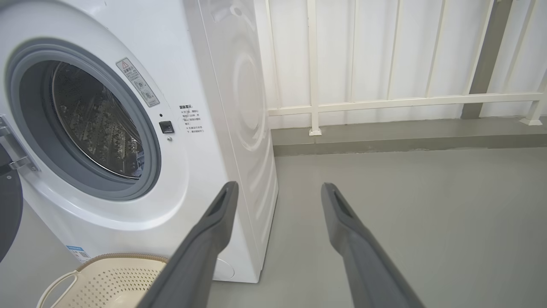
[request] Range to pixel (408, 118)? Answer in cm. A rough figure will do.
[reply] 114
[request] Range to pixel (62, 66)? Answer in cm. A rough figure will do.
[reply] 40
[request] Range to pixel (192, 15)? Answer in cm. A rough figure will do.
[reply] 27
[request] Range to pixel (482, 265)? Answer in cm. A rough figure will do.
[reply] 49
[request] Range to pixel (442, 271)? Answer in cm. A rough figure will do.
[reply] 49
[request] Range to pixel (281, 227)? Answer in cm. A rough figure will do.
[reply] 69
